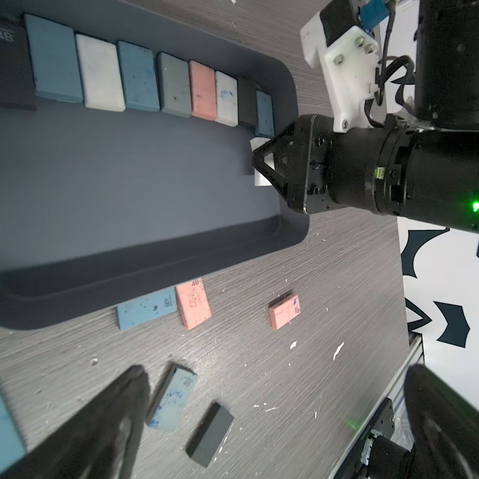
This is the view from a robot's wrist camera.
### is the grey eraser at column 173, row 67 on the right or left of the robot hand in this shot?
left

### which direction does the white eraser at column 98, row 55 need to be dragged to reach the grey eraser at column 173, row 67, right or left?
right

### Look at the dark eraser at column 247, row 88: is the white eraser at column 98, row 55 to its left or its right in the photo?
left

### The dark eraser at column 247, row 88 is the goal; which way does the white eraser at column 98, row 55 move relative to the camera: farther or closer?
farther

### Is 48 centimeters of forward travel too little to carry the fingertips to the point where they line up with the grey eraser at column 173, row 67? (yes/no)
no

